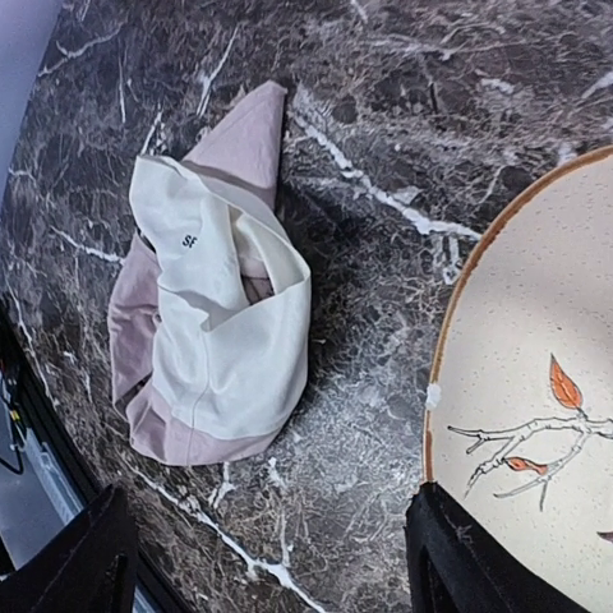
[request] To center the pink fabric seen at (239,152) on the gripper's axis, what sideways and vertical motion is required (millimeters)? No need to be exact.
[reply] left: 18 / up: 63
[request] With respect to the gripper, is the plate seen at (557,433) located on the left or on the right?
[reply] right
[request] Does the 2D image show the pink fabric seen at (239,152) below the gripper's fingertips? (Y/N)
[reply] N.
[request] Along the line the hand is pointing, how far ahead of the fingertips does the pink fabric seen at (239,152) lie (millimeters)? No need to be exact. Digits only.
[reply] 195
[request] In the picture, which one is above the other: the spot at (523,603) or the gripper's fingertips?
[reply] The gripper's fingertips.
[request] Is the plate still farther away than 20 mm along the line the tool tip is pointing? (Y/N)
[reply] Y.
